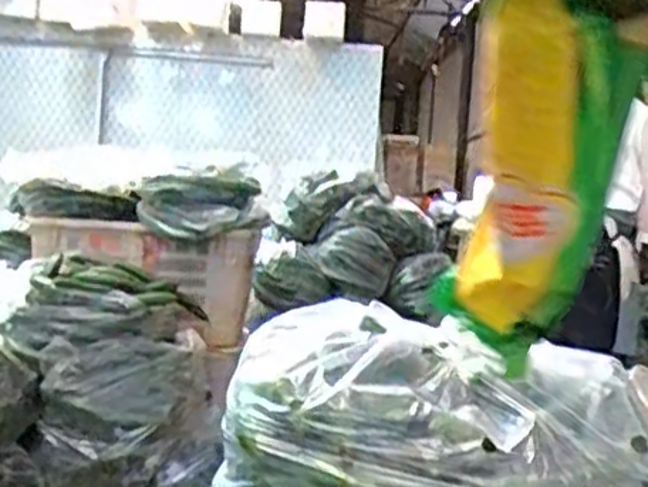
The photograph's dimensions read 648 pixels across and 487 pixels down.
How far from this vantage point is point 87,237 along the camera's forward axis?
214.3cm

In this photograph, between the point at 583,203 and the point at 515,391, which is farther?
the point at 515,391

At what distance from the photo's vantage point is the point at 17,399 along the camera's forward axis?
176.5 cm

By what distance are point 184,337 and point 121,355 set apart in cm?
15.2

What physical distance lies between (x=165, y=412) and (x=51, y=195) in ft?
2.276

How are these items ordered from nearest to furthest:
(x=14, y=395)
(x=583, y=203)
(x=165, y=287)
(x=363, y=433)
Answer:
(x=583, y=203), (x=363, y=433), (x=14, y=395), (x=165, y=287)

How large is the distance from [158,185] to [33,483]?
2.496 feet

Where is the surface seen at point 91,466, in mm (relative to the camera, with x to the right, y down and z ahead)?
(-495, 475, 1809)

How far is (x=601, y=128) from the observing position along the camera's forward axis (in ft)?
0.851

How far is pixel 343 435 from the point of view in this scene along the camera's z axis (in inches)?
28.37

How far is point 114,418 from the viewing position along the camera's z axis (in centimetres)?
181.4

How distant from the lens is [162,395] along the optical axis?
187.3 centimetres

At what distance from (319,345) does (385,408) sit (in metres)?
0.114

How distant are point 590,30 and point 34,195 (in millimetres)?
2097

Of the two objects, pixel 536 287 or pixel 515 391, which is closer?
pixel 536 287

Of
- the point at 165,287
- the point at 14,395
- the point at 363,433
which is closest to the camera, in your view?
the point at 363,433

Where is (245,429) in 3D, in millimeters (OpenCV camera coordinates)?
(-72, 170, 773)

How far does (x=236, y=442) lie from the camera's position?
0.789 m

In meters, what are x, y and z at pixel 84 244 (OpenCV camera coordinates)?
(-0.606, 0.004, 2.150)

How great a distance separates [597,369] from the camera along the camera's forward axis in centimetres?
79.1

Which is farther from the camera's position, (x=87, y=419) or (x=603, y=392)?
(x=87, y=419)

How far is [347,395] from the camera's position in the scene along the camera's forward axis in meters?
0.730

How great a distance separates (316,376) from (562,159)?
20.36 inches
